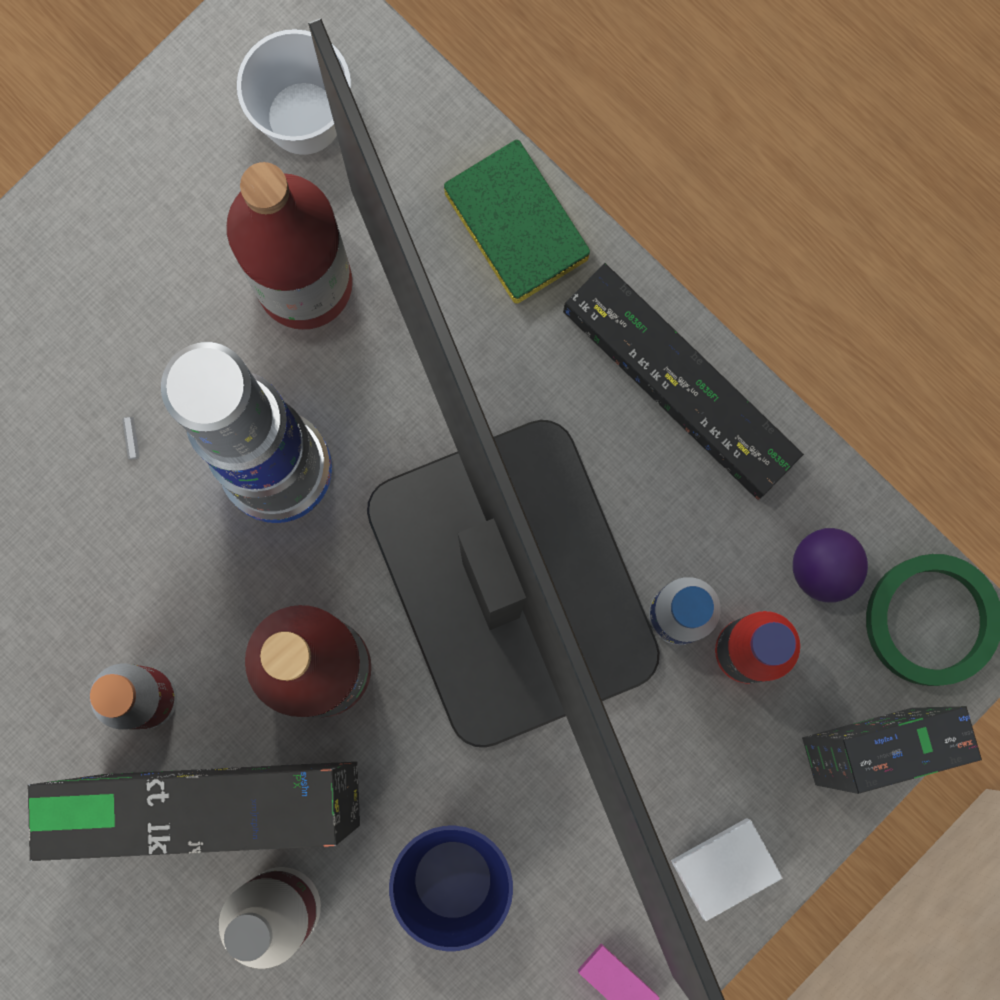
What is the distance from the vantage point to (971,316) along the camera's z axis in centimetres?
259.4

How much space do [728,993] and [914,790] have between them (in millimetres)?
328

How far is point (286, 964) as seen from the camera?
1600mm

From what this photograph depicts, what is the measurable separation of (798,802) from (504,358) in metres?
0.410

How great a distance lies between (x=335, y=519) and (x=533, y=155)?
12.86 inches

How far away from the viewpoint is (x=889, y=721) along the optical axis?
1.506 meters

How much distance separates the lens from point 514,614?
1519 mm

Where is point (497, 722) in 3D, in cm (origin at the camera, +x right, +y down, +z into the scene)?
(-0.2, 16.9, 161.0)

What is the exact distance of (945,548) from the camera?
1.636 metres

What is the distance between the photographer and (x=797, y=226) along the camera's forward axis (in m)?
2.604

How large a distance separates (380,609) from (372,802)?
0.147 metres

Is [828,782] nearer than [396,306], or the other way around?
[828,782]

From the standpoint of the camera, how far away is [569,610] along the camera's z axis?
1.619 m

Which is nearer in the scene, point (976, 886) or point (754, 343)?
point (976, 886)

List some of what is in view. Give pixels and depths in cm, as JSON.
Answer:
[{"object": "bottle", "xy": [307, 663], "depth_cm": 132.6}]

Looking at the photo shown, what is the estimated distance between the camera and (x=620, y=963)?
62.22 inches

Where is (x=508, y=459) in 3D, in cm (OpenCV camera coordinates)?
(0.7, -3.1, 163.1)
